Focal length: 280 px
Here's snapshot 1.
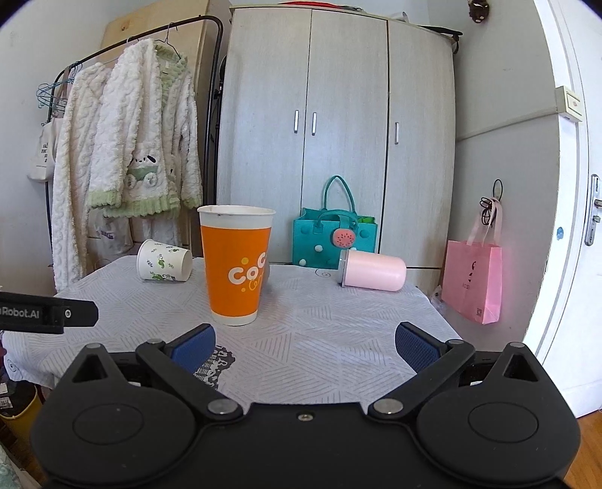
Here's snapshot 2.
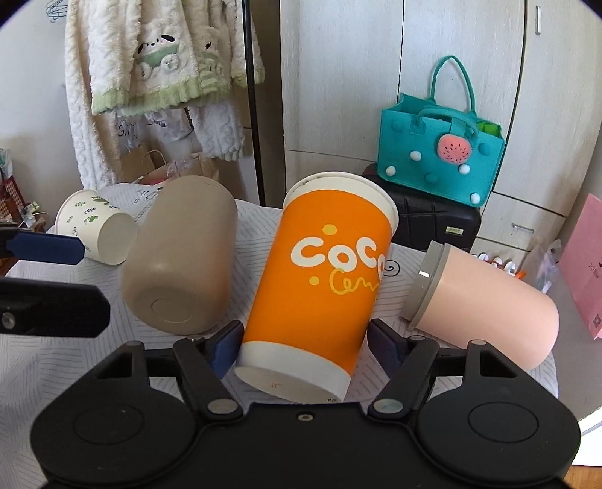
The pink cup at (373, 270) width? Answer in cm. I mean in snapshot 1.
approximately 5.9 cm

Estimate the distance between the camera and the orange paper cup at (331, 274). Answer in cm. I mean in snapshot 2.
approximately 13.8 cm

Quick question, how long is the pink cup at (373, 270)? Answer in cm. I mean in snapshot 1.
approximately 11.4 cm

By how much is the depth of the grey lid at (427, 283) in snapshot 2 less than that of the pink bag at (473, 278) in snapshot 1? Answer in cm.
70.9 cm

